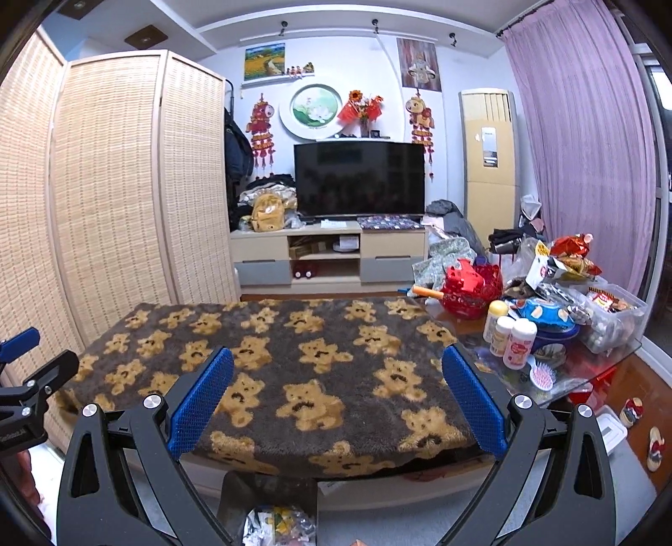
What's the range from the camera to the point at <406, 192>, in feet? The point at <406, 192> sits about 6.7 feet away.
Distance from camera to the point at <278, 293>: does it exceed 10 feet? No.
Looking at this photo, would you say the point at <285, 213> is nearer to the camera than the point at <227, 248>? No.
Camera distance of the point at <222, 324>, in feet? Around 2.3 feet.
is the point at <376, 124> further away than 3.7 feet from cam Yes.
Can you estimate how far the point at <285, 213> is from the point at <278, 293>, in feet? About 2.0 feet.
